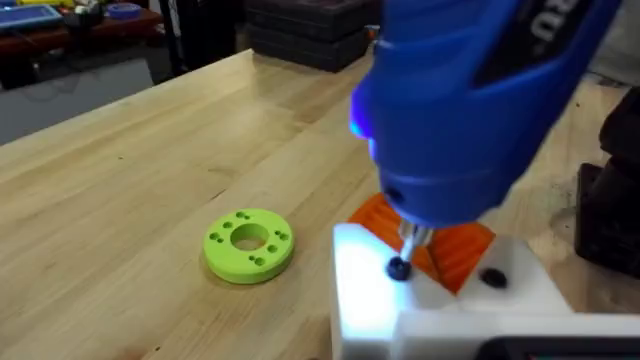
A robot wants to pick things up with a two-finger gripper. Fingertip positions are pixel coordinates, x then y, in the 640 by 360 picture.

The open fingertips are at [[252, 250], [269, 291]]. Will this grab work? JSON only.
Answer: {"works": true}

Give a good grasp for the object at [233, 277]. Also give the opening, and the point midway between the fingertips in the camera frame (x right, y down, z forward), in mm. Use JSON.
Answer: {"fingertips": [[252, 248], [302, 242]], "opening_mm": 52, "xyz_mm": [-41, 64, 379]}

